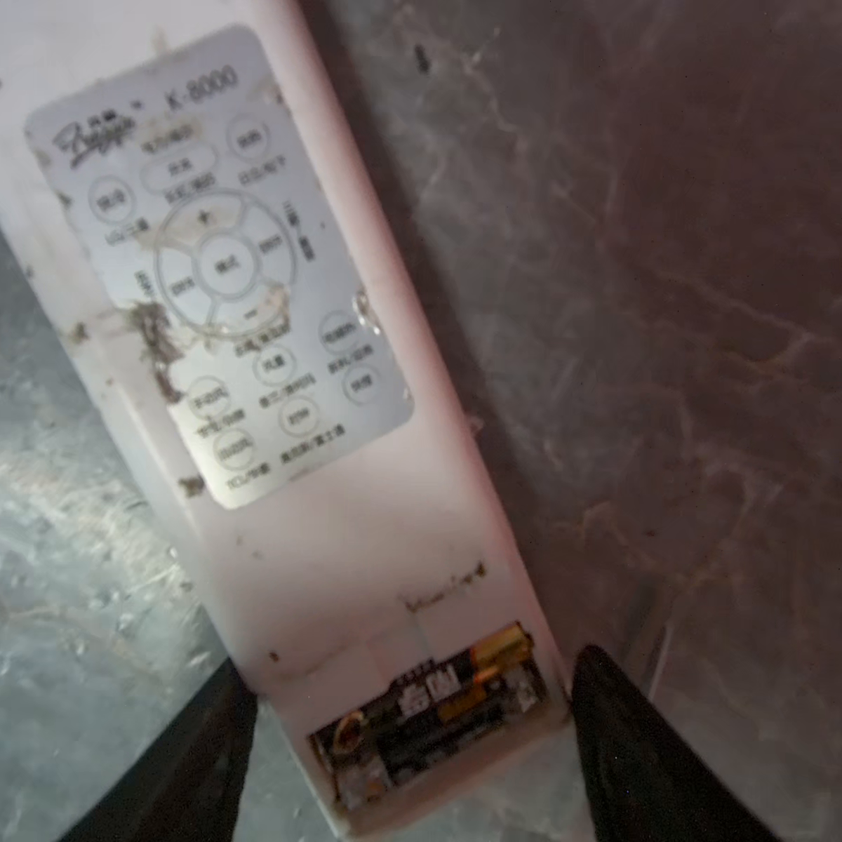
(1) If the batteries at (435, 700) stays put and the white remote control at (252, 292) is nudged so they separate, which way is the white remote control at (252, 292) nudged, left or right, as the camera sees it?
Solution: left
(2) Would pushing the white remote control at (252, 292) away from the batteries at (435, 700) send it rightward in this image?
Solution: no
